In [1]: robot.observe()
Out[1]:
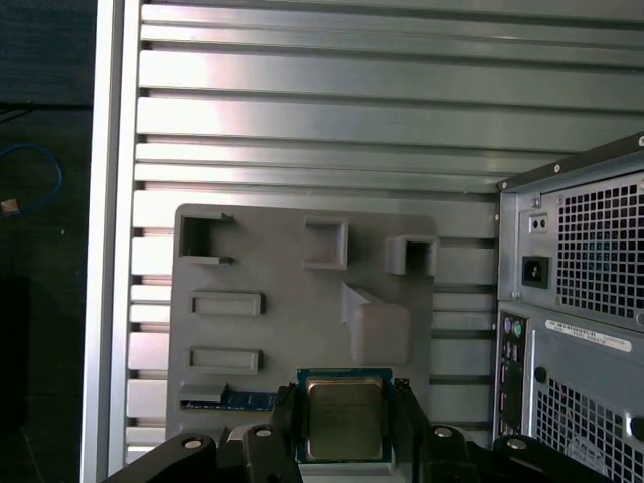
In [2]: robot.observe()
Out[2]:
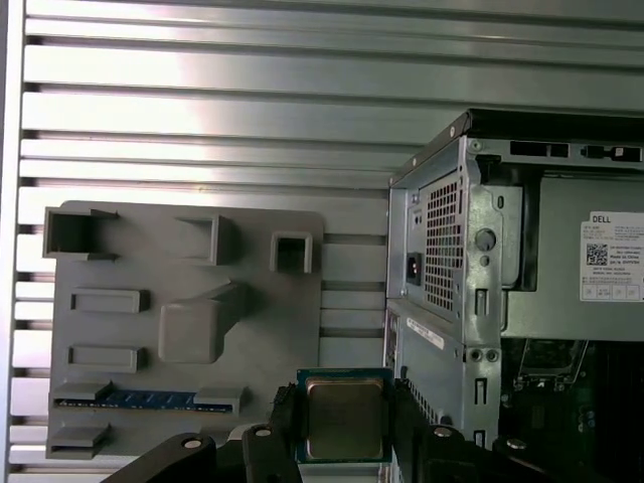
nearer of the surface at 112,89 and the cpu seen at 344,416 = cpu seen at 344,416
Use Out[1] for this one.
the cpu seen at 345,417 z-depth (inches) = 6
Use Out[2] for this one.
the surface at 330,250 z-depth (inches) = 13
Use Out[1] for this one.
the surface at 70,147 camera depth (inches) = 45
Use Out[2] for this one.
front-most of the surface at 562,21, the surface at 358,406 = surface at 358,406
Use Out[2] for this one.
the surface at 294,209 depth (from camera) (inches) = 13
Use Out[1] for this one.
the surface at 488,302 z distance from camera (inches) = 14
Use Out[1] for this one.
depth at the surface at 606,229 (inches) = 9
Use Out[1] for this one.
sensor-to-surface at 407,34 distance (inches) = 14
